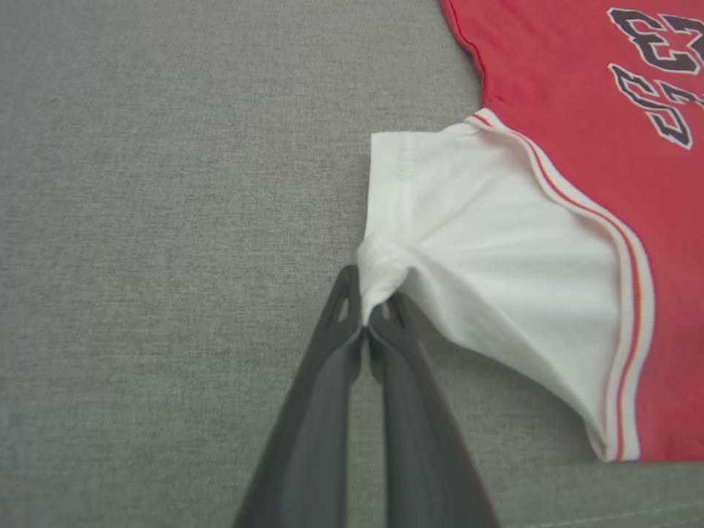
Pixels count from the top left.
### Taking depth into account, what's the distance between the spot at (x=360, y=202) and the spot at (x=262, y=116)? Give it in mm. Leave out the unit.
69

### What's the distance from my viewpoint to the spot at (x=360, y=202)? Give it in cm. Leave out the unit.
15.6

